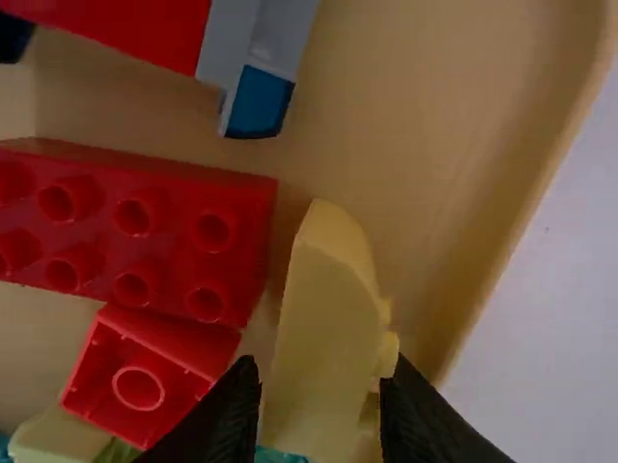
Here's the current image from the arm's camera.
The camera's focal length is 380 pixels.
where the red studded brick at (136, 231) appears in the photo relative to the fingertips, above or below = Above
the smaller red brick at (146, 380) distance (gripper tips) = 4.3 cm
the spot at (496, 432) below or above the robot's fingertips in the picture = Below
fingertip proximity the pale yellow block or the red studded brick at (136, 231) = The pale yellow block
